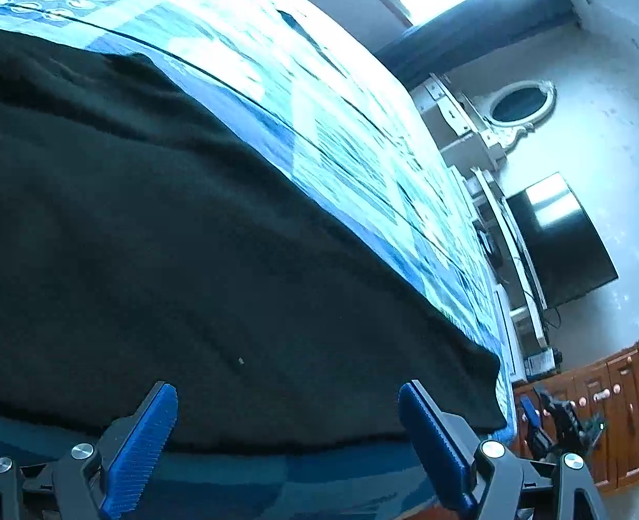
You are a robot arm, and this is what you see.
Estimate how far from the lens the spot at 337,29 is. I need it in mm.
1055 millimeters.
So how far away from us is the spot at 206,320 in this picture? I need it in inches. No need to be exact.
6 inches.
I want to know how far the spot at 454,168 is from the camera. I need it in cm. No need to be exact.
217 centimeters.
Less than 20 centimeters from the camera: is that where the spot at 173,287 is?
Yep.
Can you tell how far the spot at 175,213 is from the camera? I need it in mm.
158 millimeters.
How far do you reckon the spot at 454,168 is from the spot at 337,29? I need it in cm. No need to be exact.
148 centimeters.
